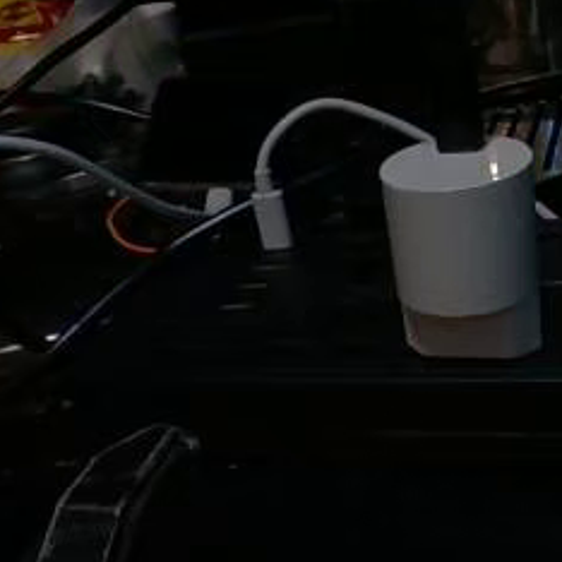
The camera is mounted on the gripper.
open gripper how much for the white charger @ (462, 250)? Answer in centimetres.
3.4 centimetres
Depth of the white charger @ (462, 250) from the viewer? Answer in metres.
0.216 metres
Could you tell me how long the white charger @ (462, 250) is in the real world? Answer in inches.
1.9 inches
